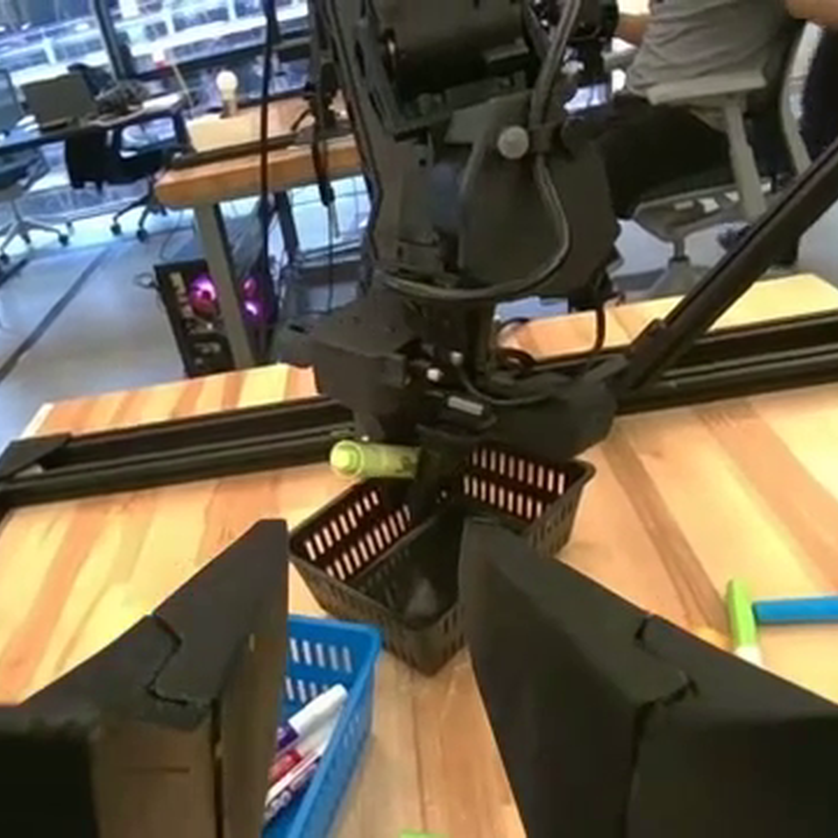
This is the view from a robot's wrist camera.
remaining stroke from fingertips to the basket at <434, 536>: 32.4 centimetres
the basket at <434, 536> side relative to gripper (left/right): right
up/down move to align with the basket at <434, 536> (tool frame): 17.1 centimetres down
